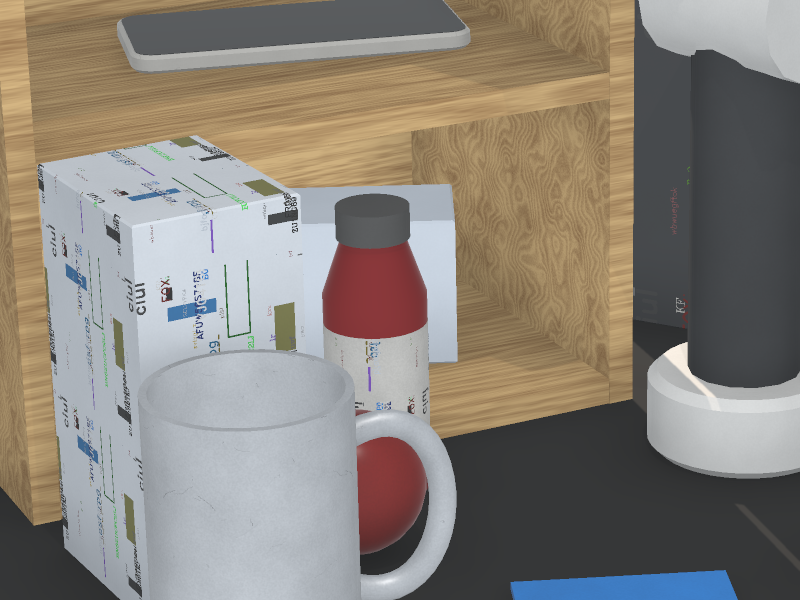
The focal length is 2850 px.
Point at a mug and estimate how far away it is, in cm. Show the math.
Position in the image: (271, 481)
Edges: (142, 474), (453, 474)
Apparent size = 453 − 142 = 311 px
Physical size ≈ 11.2 cm
Distance = focal length × physical size ÷ apparent size = 2850 × 11.2 ÷ 311 = 102.6 cm
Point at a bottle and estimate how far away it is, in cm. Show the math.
Position in the image: (378, 306)
Edges: (323, 311), (426, 308)
Apparent size = √((426 − 323)² + (311 − 308)²) = 103 px
Physical size ≈ 4.1 cm
Distance = focal length × physical size ÷ apparent size = 2850 × 4.1 ÷ 103 = 113.4 cm
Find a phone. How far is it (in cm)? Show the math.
Position in the image: (288, 34)
Edges: (122, 46), (461, 20)
Apparent size = √((461 − 122)² + (46 − 20)²) = 340 px
Physical size ≈ 14.9 cm
Distance = focal length × physical size ÷ apparent size = 2850 × 14.9 ÷ 340 = 124.9 cm
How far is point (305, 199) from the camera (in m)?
1.28
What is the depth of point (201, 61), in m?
1.22
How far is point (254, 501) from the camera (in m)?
0.97
